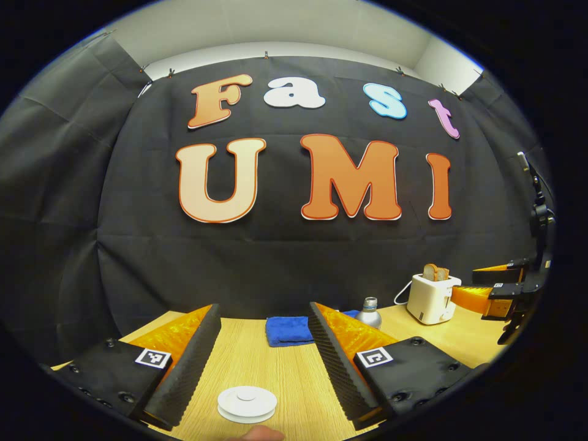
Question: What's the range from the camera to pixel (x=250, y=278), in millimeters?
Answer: about 604 mm

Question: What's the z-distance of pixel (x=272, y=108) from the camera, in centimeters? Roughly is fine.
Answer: about 63 cm

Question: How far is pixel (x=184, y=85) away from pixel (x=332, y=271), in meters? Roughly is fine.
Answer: about 1.09 m

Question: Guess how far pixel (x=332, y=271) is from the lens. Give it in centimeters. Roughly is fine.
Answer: about 62 cm

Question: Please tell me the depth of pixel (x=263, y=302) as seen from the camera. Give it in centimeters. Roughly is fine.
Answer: about 61 cm

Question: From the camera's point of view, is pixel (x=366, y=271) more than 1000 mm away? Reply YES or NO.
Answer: NO

